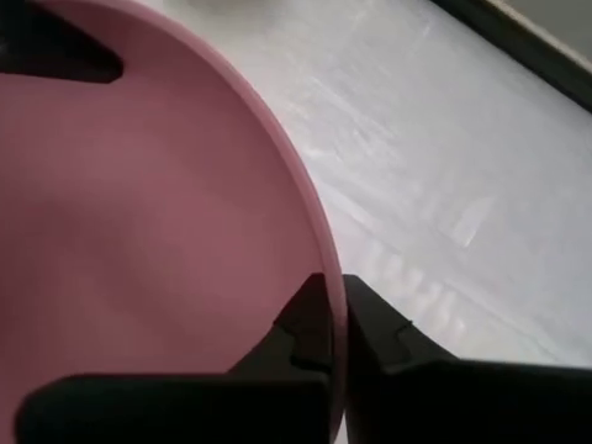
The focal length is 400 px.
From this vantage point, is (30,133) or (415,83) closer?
(30,133)

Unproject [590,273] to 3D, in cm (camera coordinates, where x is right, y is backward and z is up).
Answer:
(24.5, -33.8, -4.3)

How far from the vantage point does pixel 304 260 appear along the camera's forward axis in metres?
0.114

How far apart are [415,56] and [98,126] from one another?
30.3 centimetres

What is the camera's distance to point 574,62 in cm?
35.9

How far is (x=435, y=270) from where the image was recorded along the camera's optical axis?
334mm

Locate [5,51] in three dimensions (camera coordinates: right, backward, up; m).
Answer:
(-0.080, -0.109, 0.047)

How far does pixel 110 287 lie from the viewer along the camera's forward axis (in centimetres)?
14.7

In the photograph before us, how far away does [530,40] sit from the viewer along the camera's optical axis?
36.0cm

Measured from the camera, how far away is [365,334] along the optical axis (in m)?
0.071

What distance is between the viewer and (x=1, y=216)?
0.464ft

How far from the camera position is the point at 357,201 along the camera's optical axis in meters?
0.339

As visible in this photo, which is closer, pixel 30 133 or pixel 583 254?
pixel 30 133

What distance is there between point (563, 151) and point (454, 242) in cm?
12.6

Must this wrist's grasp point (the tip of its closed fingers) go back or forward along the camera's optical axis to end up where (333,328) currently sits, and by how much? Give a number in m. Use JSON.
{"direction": "back", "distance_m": 0.028}

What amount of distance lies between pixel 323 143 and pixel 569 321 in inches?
9.84

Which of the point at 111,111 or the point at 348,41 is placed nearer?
the point at 111,111

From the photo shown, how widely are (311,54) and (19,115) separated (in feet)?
0.886

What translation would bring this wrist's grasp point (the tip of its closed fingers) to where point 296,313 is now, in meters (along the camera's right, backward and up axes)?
(-0.008, 0.029, 0.002)

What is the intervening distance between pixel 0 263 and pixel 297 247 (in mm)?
112

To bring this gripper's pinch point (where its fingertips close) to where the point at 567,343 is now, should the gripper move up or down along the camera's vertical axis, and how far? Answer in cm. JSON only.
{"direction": "down", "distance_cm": 8.0}

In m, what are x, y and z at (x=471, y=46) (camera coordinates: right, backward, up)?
(0.155, -0.359, 0.155)

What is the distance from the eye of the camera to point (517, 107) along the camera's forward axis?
0.354m

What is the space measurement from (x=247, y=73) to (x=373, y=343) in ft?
1.062

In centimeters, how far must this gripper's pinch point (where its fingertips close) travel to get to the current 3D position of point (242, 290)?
3.4
